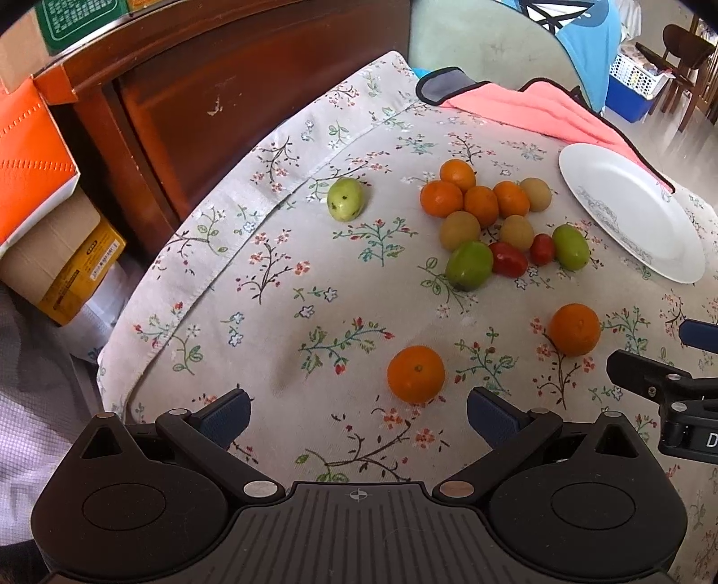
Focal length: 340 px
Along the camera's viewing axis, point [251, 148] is 26.4 cm out.
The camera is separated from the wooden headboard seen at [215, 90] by 19.6 cm.
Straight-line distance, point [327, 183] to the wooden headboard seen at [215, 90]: 12.4 cm.
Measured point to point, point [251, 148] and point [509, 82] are 39.9 cm apart.
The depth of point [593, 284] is 21.2 cm.
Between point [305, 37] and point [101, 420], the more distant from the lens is point [305, 37].
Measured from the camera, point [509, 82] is 38.6 cm away.
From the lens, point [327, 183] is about 26.9 cm away.
